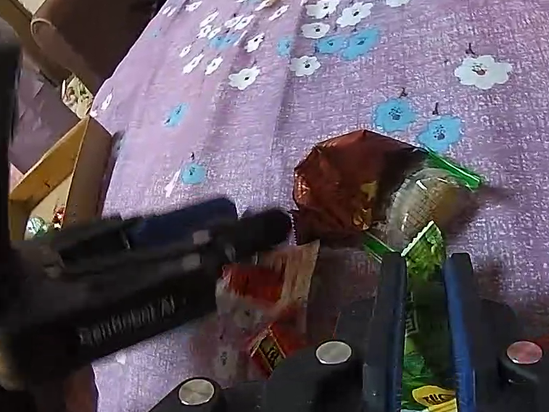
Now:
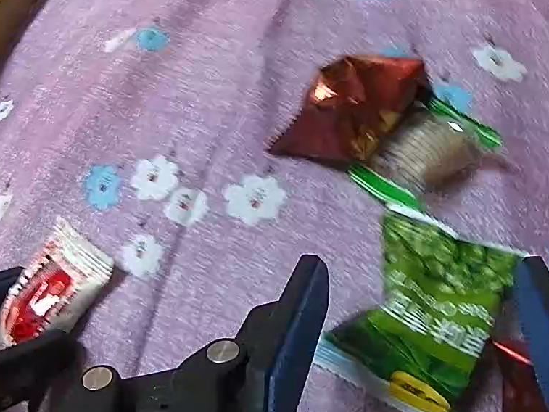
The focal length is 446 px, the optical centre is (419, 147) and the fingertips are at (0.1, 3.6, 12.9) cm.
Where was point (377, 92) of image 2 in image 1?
[347, 171]
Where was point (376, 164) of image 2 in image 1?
[378, 231]
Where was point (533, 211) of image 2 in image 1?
[540, 223]
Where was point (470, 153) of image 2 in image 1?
[456, 191]
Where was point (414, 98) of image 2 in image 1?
[387, 159]
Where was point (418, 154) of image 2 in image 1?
[398, 215]
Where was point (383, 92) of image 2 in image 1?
[351, 169]
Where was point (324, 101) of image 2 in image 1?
[303, 198]
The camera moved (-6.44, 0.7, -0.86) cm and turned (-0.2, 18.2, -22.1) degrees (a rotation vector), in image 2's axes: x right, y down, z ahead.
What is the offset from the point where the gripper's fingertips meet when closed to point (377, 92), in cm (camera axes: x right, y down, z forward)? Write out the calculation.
In image 1: (347, 171)
Lens distortion: small
With the camera's turn undone = (347, 171) rotated by (0.2, -18.2, 22.1) degrees = (188, 111)
Shift in x = 188 - 377 = -189 px
Pixels from centre = 188 - 419 = -231 px
Depth = (focal length * move right - pixels from centre * move ahead) / shift = (446 * (-6.44) - (-231) * (-0.86)) / (-189) = (-2872.24 - 198.66) / (-189) = -3070.9 / (-189) = 16.2 cm
Right of the camera = (x - centre x) * depth / focal length = (377 - 419) * 16.2 / 446 = -1.5 cm
Down from the camera = (y - centre y) * depth / focal length = (92 - 147) * 16.2 / 446 = -2.0 cm
From the fingertips = (right, down, depth) - fingertips = (-1.5, -2.0, 16.2) - (0.1, 3.6, 12.9) = (-1.6, -5.6, 3.3) cm
Between the fingers? no
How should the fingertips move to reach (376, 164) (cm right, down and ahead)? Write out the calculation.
In image 1: (378, 231)
Lens distortion: small
With the camera's turn undone = (378, 231) rotated by (0.2, -18.2, 22.1) degrees = (197, 185)
Shift in x = 197 - 376 = -179 px
Pixels from centre = 197 - 419 = -222 px
Depth = (focal length * move right - pixels from centre * move ahead) / shift = (446 * (-6.44) - (-222) * (-0.86)) / (-179) = (-2872.24 - 190.92) / (-179) = -3063.16 / (-179) = 17.1 cm
Right of the camera = (x - centre x) * depth / focal length = (376 - 419) * 17.1 / 446 = -1.6 cm
Down from the camera = (y - centre y) * depth / focal length = (164 - 147) * 17.1 / 446 = 0.7 cm
From the fingertips = (right, down, depth) - fingertips = (-1.6, 0.7, 17.1) - (0.1, 3.6, 12.9) = (-1.7, -2.9, 4.2) cm
Between the fingers? no
